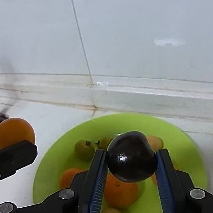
Any idea how wide the dark fruit located at (131,157) is?
(A) 13 millimetres
(B) 52 millimetres
(C) 7 millimetres
(D) 26 millimetres
=> (D) 26 millimetres
Estimate the camera's range to the dark fruit located at (131,157).
(A) 104 millimetres
(B) 152 millimetres
(C) 224 millimetres
=> (A) 104 millimetres
